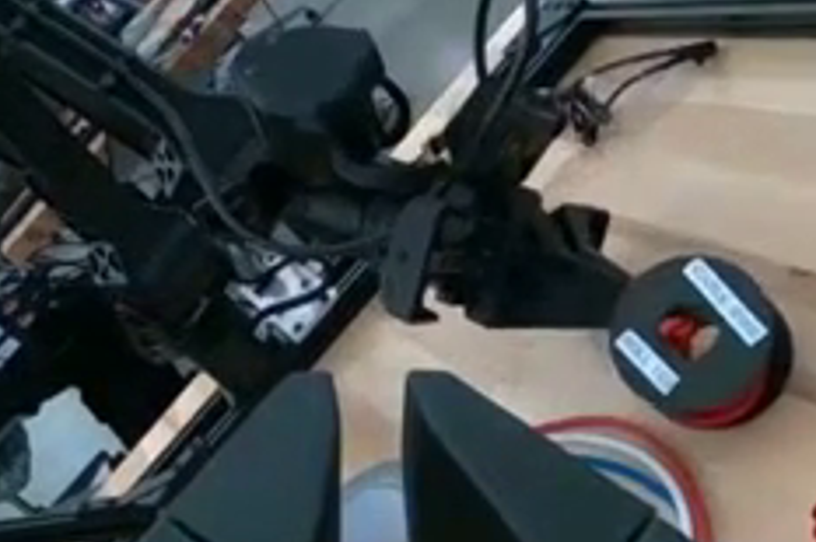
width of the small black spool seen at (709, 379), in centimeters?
Looks like 6.7 centimeters.
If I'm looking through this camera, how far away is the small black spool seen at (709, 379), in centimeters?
Roughly 47.5 centimeters from the viewpoint.
